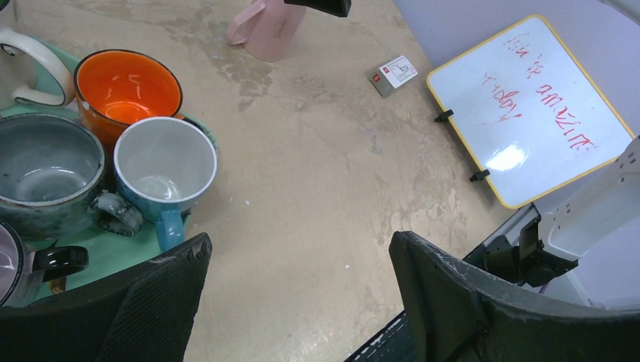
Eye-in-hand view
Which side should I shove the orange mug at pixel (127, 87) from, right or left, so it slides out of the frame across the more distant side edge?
left
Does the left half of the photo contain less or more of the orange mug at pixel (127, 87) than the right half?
more
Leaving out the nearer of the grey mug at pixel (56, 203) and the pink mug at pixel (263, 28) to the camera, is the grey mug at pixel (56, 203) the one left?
no
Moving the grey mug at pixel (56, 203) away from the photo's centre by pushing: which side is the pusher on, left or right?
right
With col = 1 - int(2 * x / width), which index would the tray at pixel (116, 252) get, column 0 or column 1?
column 1
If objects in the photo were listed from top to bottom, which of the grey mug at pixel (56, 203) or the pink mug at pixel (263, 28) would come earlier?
the pink mug
